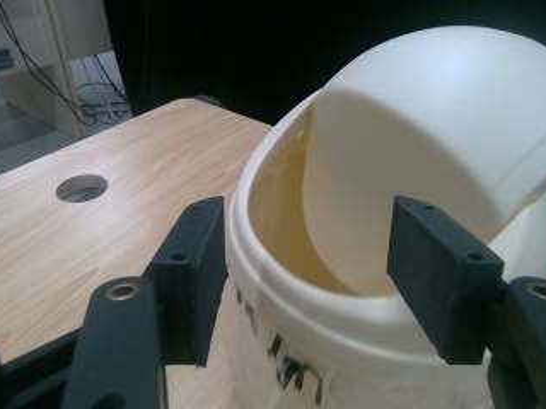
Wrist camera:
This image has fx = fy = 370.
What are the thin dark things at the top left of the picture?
Cables

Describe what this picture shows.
Two dark gripper fingers are on either side of the rim of a white plastic bin with black writing on it, next to a light wood table with a round hole in it.

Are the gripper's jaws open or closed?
The gripper's jaws are open.

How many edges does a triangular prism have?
Nine edges

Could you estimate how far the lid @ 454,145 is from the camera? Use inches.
4.5 inches

